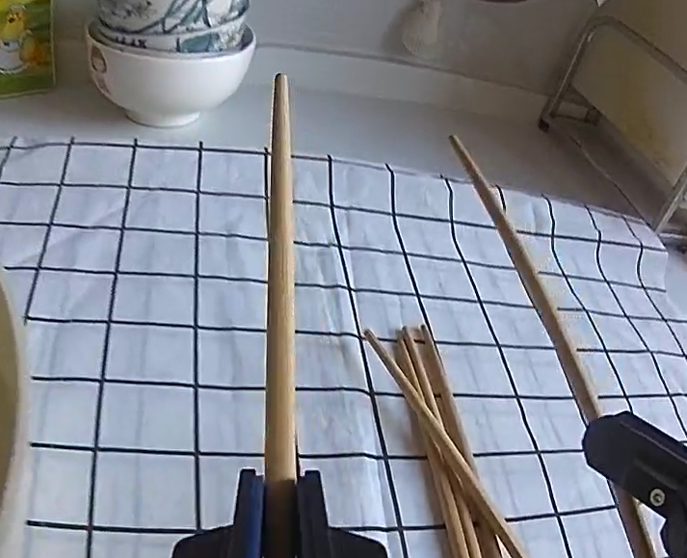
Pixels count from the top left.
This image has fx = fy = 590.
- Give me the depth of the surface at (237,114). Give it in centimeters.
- ~49.3 centimeters
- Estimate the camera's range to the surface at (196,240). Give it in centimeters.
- ~35.6 centimeters
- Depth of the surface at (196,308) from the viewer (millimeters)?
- ~316 millimeters
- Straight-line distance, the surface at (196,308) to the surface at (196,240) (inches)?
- ~2.3 inches
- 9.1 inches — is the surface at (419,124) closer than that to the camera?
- No
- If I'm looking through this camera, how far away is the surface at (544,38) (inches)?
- ~23.3 inches
